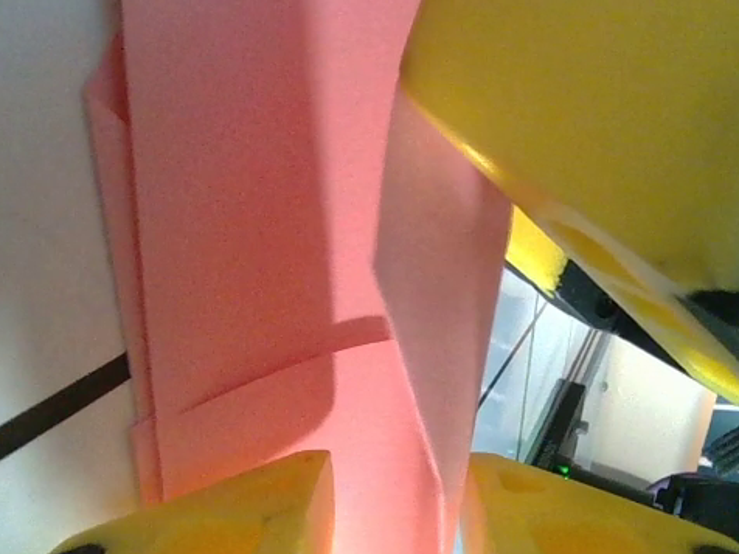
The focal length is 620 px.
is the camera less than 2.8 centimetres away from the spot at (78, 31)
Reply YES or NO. NO.
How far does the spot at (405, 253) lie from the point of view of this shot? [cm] The spot at (405, 253) sits about 10.9 centimetres away.
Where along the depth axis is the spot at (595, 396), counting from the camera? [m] About 0.589 metres from the camera.
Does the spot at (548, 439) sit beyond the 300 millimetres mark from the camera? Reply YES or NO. YES.
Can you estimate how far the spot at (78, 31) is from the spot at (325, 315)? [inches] It comes to 2.2 inches.
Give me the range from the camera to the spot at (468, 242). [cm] 11.0 centimetres.
